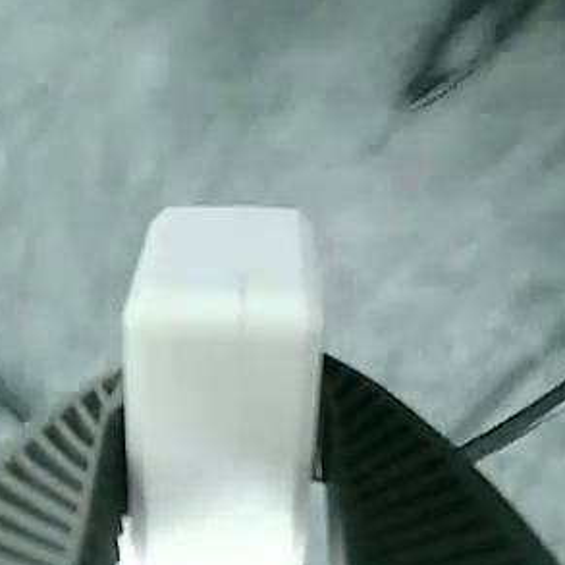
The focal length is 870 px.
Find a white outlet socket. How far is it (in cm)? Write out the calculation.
Position in the image: (222, 324)
Edge pixels: (126, 422), (315, 422)
Size in pixels = 315 - 126 = 189 px
Physical size ≈ 2.3 cm
Depth = focal length · physical size / size in pixels = 870 · 2.3 / 189 = 10.6 cm
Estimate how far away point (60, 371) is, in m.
0.229
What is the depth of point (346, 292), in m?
0.215
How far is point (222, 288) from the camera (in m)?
0.100
